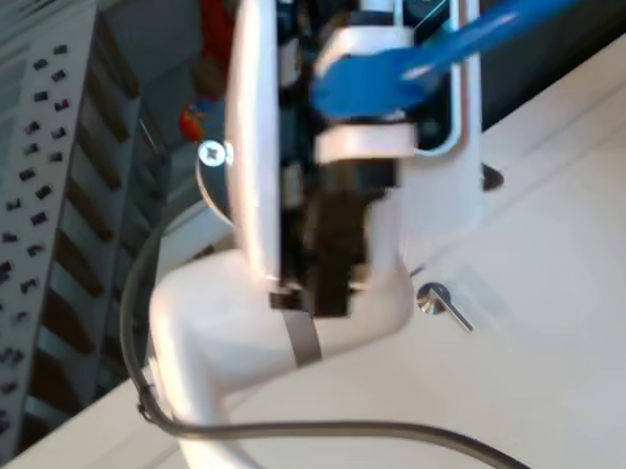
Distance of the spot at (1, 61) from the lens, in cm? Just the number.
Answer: 319.2
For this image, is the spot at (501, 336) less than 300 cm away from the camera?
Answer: yep
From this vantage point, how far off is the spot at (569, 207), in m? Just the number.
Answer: 1.827
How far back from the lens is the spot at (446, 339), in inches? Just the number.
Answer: 67.6
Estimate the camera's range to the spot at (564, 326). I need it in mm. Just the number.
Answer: 1719
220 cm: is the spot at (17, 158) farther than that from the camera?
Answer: yep
